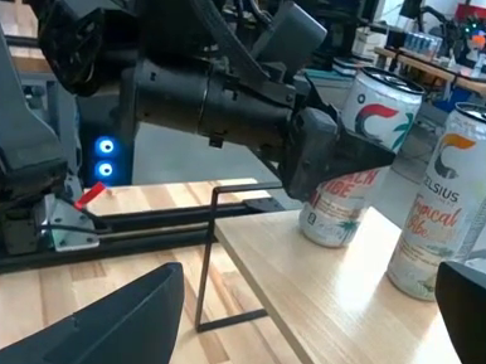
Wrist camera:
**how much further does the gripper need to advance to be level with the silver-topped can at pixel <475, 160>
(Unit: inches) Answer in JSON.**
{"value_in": 7.2}

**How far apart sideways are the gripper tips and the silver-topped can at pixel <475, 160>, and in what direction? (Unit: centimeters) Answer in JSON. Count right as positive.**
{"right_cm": 12.4}

